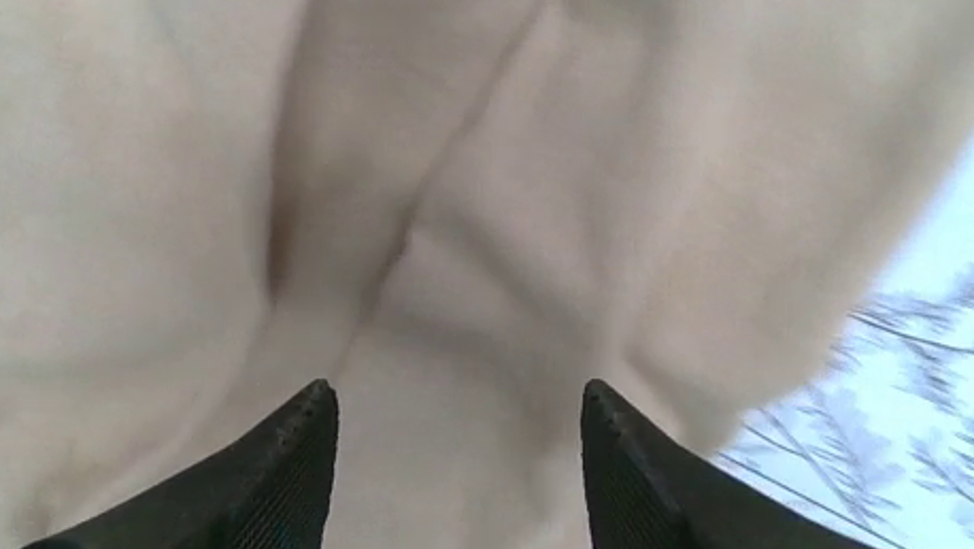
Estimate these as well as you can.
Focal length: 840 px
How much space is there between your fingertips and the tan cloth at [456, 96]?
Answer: 6.3 cm
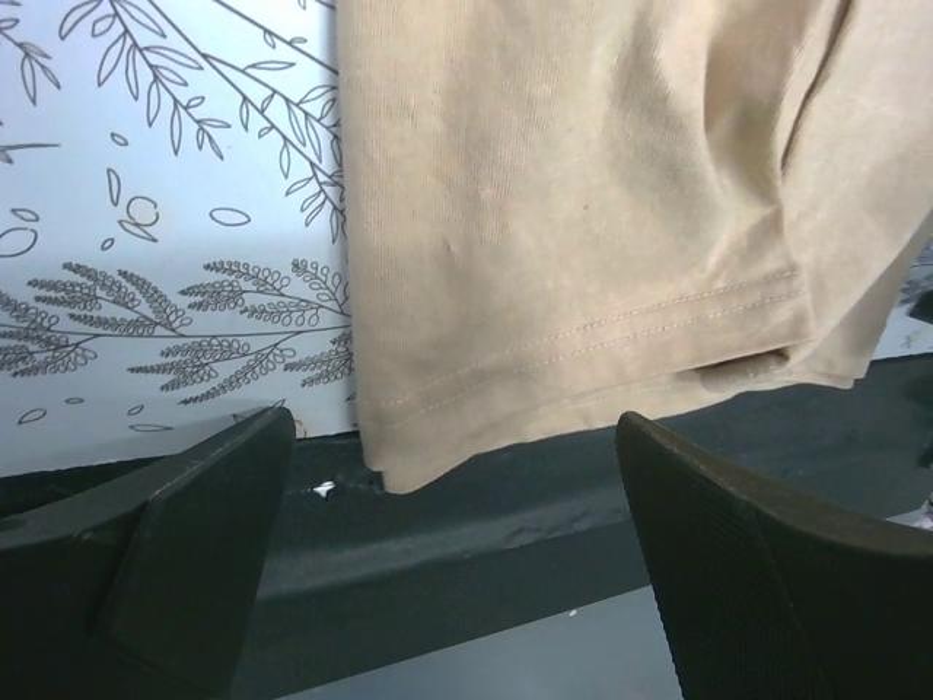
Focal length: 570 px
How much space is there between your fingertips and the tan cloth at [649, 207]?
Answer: 8.0 cm
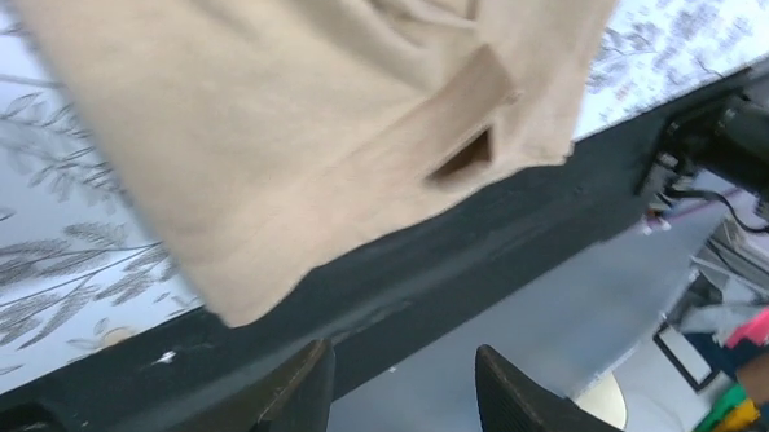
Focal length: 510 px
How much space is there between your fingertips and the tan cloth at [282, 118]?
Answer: 8.5 cm
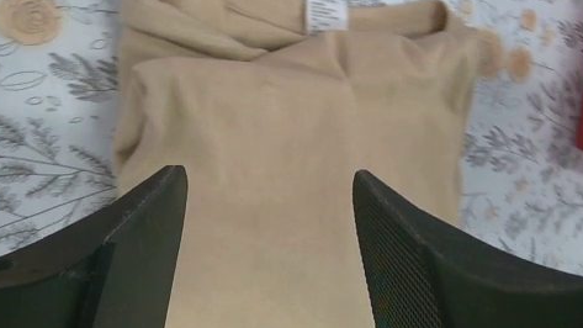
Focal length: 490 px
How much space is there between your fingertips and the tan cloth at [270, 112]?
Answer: 9.0 cm
